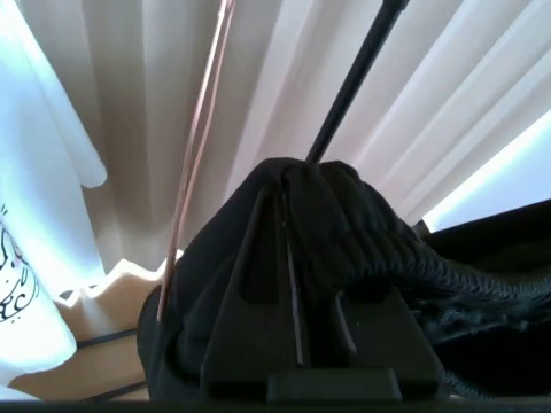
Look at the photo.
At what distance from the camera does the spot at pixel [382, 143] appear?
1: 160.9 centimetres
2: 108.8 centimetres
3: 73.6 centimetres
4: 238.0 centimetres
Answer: 2: 108.8 centimetres
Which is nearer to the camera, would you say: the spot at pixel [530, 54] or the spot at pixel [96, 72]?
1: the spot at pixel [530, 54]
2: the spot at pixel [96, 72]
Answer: 2: the spot at pixel [96, 72]
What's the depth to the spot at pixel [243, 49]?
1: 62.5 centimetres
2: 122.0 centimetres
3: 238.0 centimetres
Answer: 1: 62.5 centimetres
